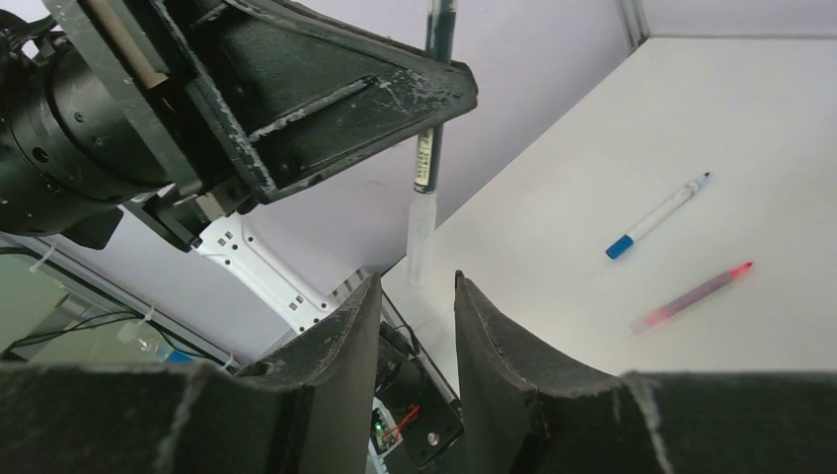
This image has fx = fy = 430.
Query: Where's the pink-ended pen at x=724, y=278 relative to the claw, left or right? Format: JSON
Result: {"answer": "right"}
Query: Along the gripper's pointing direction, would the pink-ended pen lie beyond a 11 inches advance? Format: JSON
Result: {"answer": false}
